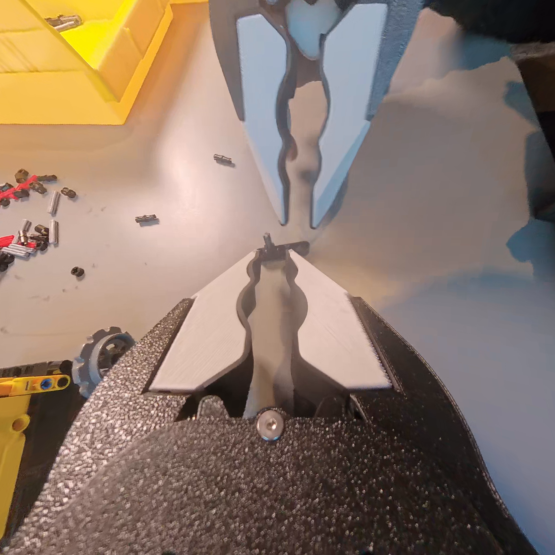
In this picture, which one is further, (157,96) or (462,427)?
(157,96)

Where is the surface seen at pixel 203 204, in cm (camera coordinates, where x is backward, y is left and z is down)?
(-19.5, 6.2, -6.1)

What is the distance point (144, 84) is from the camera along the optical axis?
0.843ft

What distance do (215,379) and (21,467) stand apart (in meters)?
0.13

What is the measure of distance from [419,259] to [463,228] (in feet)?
0.13

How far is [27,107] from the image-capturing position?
228 mm

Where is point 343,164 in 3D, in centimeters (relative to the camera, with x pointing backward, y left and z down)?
(-13.2, -3.7, -6.4)

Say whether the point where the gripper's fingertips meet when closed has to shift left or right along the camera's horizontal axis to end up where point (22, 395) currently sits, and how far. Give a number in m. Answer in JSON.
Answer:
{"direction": "left", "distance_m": 0.123}

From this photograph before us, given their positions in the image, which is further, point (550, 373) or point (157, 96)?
point (157, 96)

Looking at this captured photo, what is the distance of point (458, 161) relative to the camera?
0.603ft

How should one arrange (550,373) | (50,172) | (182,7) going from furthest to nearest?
(182,7)
(50,172)
(550,373)

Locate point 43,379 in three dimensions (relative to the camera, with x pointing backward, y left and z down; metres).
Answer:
(-0.121, 0.122, 0.053)

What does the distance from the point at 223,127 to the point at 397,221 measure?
0.18 metres

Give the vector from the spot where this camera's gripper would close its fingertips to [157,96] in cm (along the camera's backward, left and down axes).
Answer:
(-9.5, 12.7, -17.8)

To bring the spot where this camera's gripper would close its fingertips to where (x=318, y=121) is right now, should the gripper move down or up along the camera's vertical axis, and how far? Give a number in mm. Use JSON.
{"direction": "up", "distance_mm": 129}

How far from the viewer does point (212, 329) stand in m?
0.08

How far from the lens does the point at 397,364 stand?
70 mm

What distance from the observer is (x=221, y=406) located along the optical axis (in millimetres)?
58

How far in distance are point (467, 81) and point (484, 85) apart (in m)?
0.01

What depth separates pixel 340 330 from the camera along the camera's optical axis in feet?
0.27

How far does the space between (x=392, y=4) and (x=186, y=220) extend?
0.17 m

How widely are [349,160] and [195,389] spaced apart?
133mm

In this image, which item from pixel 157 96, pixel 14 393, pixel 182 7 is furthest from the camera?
pixel 182 7

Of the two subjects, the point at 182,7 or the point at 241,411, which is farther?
the point at 182,7

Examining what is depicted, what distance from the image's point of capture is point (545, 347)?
136 mm

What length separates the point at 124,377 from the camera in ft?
0.22

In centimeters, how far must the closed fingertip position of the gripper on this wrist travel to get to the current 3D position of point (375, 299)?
7.2
